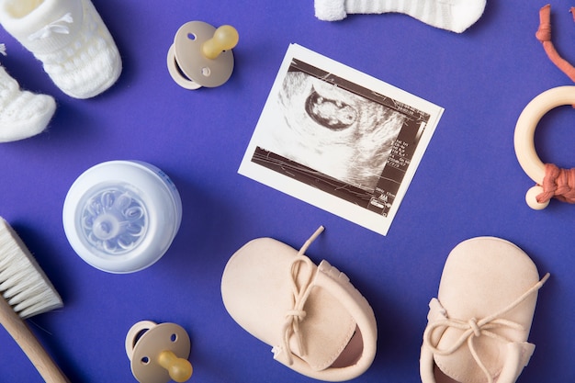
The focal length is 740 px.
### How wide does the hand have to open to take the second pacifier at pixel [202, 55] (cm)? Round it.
5

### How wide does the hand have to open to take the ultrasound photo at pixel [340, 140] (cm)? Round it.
11

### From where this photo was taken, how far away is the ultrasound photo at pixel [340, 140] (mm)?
502

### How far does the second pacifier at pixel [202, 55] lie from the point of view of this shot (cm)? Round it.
48

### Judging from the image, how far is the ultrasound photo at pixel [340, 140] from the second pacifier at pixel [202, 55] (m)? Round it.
0.11

